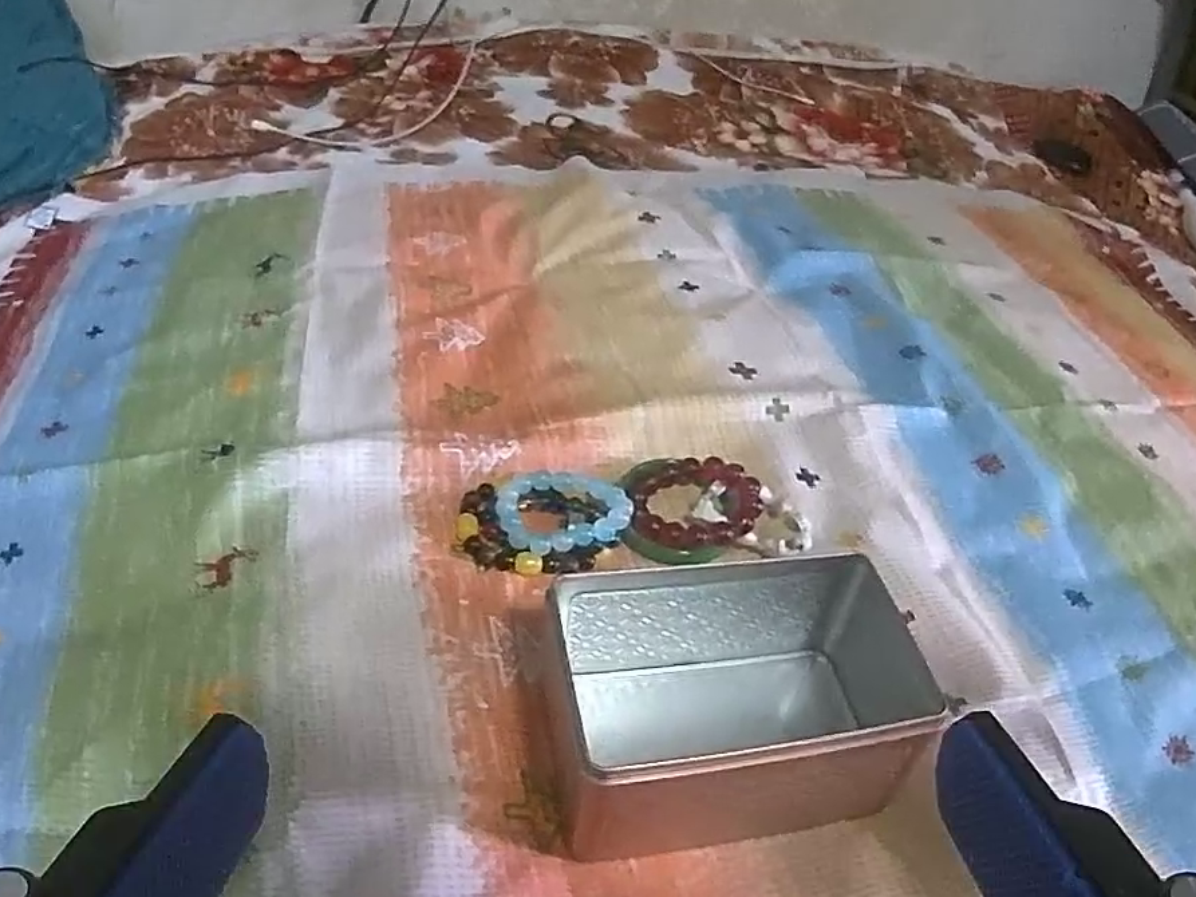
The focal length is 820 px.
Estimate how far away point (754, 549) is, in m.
0.44
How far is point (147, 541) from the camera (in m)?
0.38
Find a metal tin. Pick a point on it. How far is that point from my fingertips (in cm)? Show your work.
Where the fingertips would meet: at (600, 709), depth ≈ 13.1 cm
Metal tin: at (743, 791), depth ≈ 27.7 cm
Ahead = object depth − fingertip depth = 27.7 − 13.1 = 14.6 cm
Right of the fingertips ≈ 5.1 cm
Down from the fingertips ≈ 7.1 cm
Straight-line distance = √(ahead² + right² + down²) = √(14.6² + 5.1² + 7.1²) = 17.0 cm
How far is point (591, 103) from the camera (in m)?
0.92
